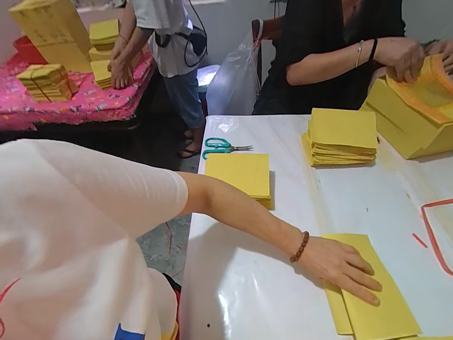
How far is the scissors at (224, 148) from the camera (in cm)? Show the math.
Edges: (201, 155), (252, 145)
Physical size across the line of sight ≈ 16.5 cm
Size in pixels = √((252 - 201)² + (155 - 145)²) = 52 px
Focal length ≈ 210 px
Depth = focal length × physical size / size in pixels = 210 × 16.5 / 52 = 66.6 cm
